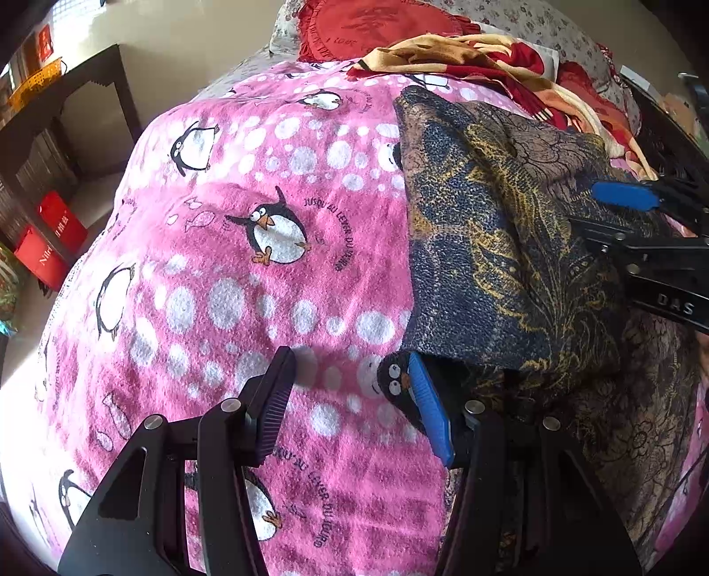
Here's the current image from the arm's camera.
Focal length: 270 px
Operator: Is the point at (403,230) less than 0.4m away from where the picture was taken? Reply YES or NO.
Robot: YES.
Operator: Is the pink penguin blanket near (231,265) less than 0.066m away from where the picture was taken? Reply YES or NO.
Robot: NO.
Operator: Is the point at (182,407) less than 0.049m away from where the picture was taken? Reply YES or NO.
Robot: NO.
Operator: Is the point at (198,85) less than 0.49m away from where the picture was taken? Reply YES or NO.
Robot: NO.
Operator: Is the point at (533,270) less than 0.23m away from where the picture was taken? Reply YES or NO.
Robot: YES.
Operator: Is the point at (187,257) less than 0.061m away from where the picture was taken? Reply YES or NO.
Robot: NO.
